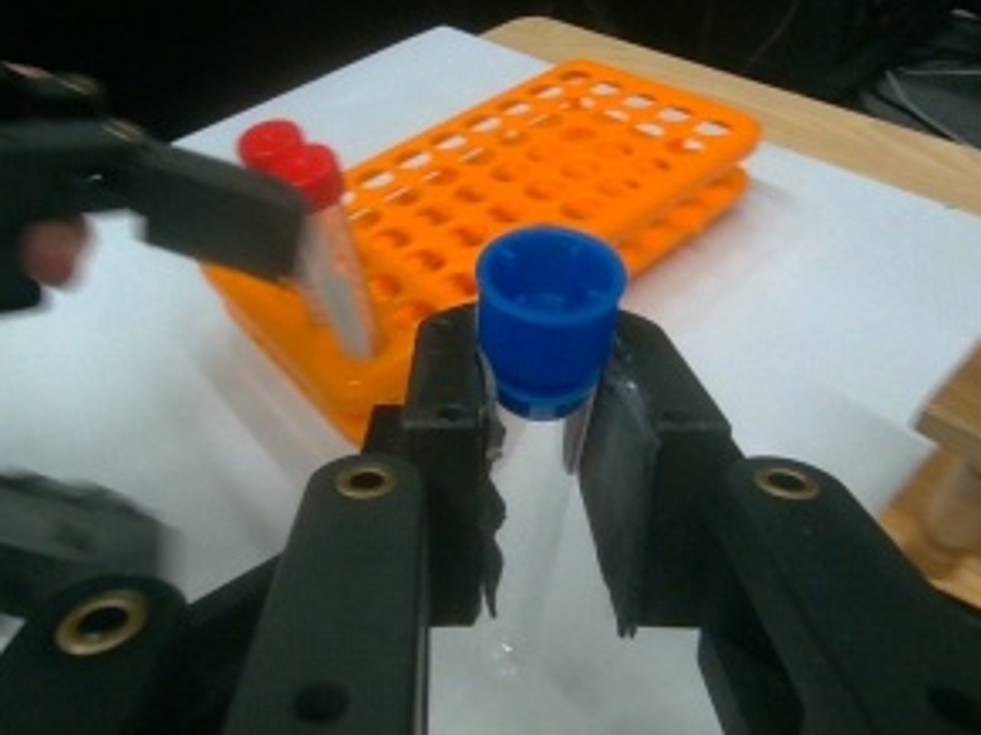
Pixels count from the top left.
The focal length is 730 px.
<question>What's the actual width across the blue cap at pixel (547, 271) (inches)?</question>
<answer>0.5</answer>
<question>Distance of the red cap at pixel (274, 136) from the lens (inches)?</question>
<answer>8.7</answer>
